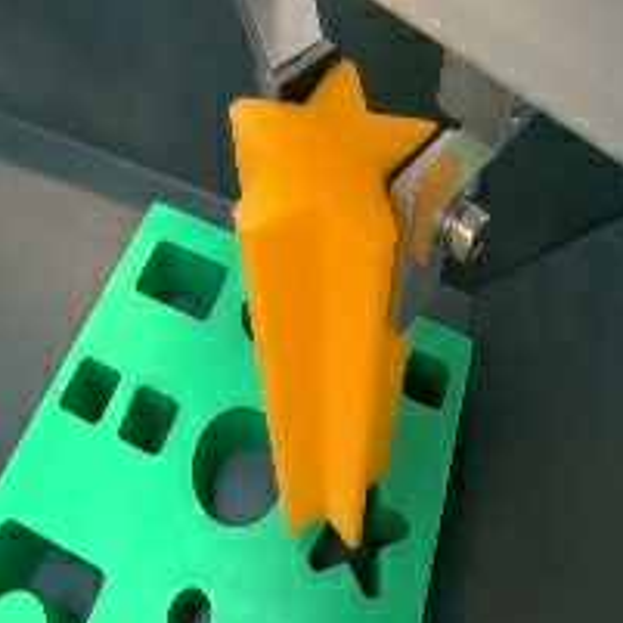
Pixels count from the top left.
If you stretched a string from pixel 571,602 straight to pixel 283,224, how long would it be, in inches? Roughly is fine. I'd say 8 in.
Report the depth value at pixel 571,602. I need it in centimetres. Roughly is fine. The camera is 22 cm from pixel 571,602.
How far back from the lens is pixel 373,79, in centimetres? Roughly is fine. It's 33 cm away.
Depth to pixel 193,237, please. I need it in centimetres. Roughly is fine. Somewhere near 33 cm.
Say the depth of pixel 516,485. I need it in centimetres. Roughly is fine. Pixel 516,485 sits about 27 cm away.
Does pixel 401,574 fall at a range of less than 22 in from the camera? Yes
